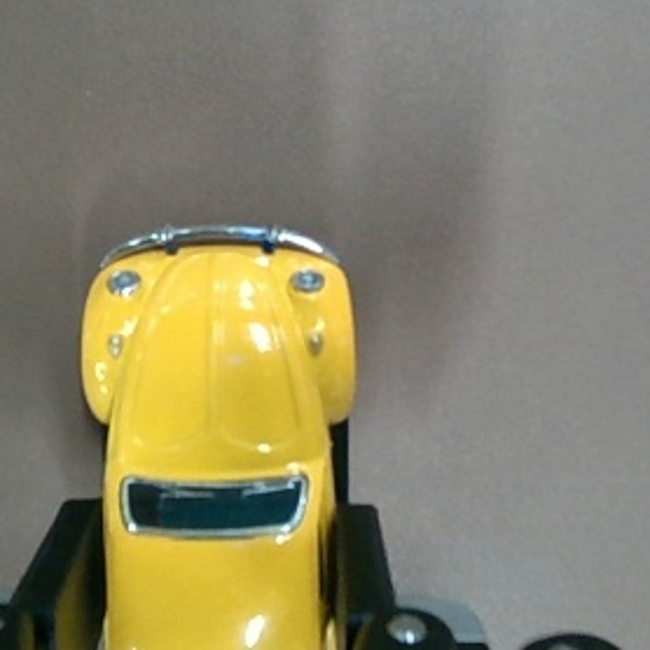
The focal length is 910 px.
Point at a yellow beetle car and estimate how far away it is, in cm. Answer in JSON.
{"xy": [218, 349], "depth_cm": 14.0}
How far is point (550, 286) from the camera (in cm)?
16.6
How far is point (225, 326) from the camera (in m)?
0.141
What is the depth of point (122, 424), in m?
0.141
